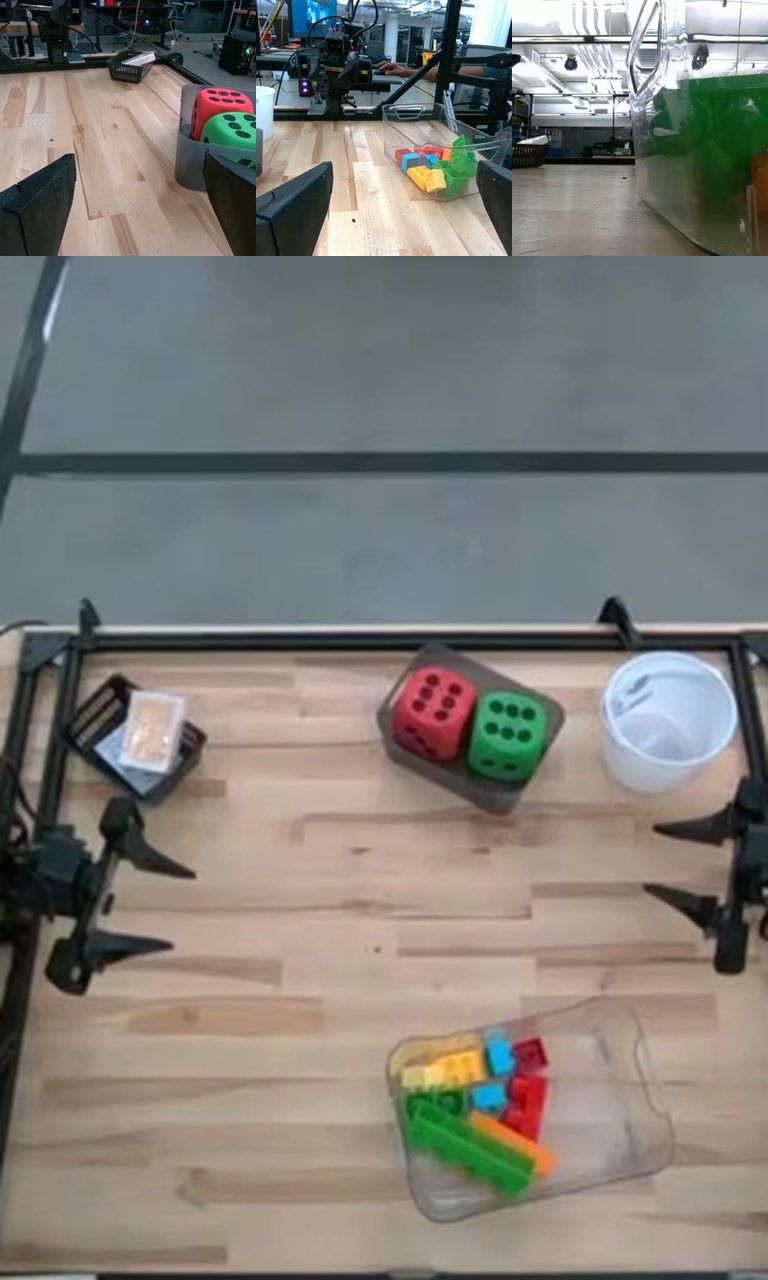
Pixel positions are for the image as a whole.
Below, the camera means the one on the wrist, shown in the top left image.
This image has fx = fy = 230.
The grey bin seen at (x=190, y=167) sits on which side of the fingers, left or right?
right

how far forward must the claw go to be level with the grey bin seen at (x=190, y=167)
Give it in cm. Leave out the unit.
16.4

